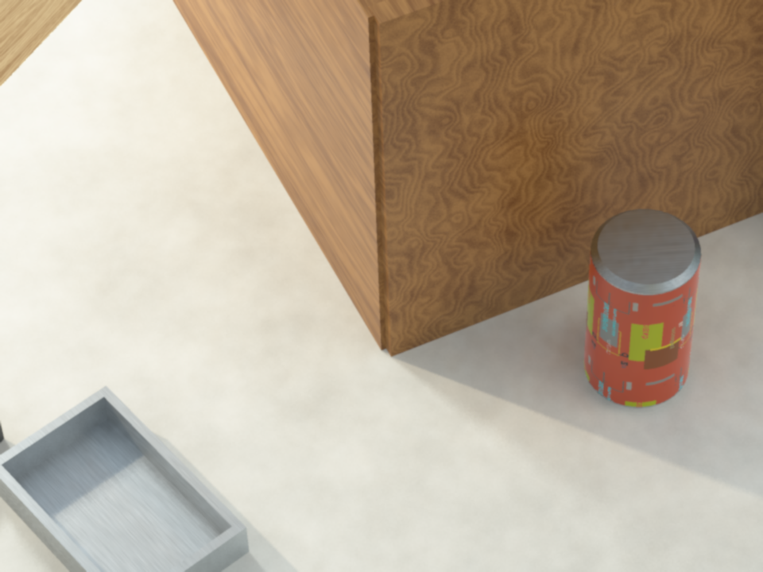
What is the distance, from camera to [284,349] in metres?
1.70

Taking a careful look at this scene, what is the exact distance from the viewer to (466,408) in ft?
5.47

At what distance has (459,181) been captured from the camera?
159.4 centimetres

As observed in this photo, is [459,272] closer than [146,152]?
Yes

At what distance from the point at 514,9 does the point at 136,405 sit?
1.212 feet

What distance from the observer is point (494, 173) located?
1.60 meters

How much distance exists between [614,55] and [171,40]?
16.49 inches

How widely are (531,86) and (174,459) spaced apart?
313 mm

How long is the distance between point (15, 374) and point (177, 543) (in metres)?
0.17

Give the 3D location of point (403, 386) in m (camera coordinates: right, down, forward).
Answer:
(0.014, 0.063, 1.680)

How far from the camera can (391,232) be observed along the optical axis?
5.252 ft

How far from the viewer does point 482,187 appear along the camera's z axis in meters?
1.61

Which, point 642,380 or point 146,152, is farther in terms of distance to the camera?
point 146,152

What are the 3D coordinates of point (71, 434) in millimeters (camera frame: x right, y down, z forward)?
(-192, 92, 1649)

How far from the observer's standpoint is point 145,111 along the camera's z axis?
1833 millimetres

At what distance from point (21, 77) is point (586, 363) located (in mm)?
466

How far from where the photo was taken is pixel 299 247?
1754 millimetres

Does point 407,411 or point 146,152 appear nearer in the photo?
point 407,411

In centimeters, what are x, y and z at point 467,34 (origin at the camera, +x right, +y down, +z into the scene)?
(4.9, -14.2, 149.9)

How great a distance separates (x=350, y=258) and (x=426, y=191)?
0.383 feet

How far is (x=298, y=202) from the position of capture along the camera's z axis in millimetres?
1764
